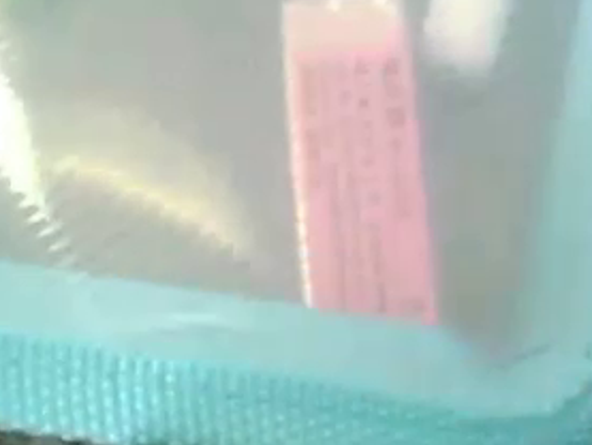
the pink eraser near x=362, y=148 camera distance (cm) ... 17
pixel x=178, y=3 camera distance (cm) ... 18
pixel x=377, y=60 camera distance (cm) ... 18
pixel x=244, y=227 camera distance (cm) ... 18
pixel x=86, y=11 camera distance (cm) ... 19
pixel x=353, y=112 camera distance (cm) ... 18
